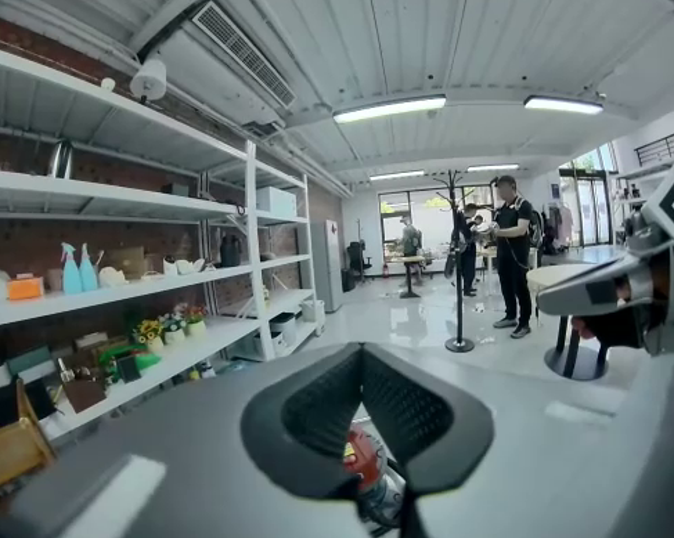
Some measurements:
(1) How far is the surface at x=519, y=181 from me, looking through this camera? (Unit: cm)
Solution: Around 429 cm.
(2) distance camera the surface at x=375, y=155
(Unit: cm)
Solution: Maybe 377 cm.
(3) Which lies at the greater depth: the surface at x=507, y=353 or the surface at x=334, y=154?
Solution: The surface at x=334, y=154 lies farther out.
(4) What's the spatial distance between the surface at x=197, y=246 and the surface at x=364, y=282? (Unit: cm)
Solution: I get 444 cm.
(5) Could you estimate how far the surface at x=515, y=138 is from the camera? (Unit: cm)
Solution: The surface at x=515, y=138 sits about 260 cm away.
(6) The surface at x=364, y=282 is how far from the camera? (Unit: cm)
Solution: Around 562 cm.
